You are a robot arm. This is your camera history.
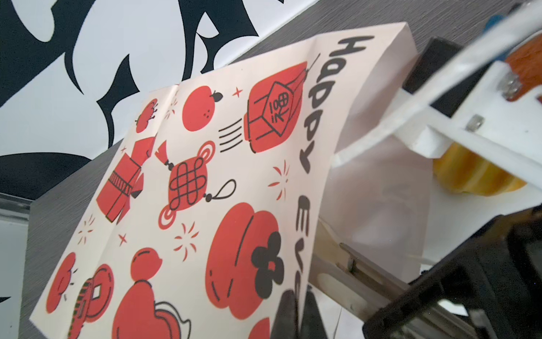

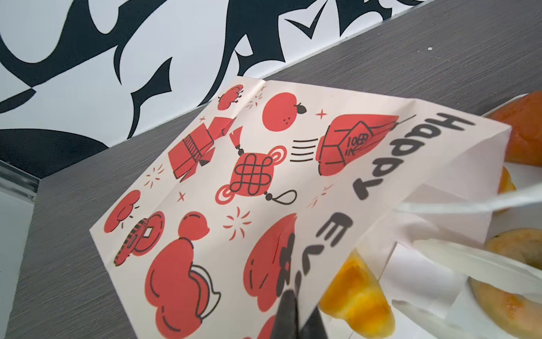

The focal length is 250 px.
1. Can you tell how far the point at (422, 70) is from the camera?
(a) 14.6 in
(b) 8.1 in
(a) 14.6 in
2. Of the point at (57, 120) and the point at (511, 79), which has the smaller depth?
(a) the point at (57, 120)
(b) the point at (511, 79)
(b) the point at (511, 79)
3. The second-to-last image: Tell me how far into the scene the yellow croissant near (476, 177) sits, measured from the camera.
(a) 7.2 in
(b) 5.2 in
(a) 7.2 in
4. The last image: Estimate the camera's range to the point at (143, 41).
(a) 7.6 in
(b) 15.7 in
(b) 15.7 in
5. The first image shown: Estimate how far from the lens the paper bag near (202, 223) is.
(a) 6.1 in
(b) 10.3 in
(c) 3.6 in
(a) 6.1 in
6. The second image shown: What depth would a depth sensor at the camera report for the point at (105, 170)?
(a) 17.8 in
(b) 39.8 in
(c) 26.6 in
(a) 17.8 in
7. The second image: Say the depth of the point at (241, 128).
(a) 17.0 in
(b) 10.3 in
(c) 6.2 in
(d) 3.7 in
(b) 10.3 in
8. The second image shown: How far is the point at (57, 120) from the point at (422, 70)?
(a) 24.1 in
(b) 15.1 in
(a) 24.1 in
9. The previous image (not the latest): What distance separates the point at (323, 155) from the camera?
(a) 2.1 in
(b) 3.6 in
(b) 3.6 in
